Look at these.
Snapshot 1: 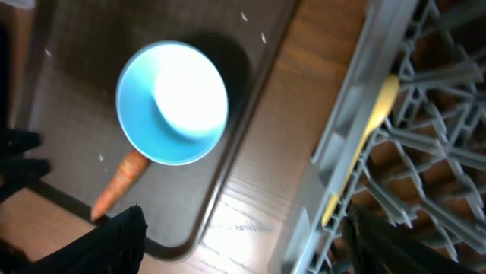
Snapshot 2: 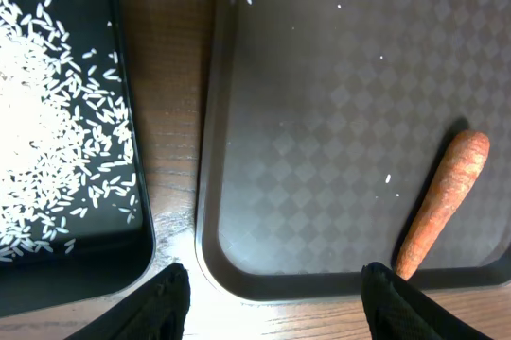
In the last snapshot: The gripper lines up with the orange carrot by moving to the right.
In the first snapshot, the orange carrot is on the left.
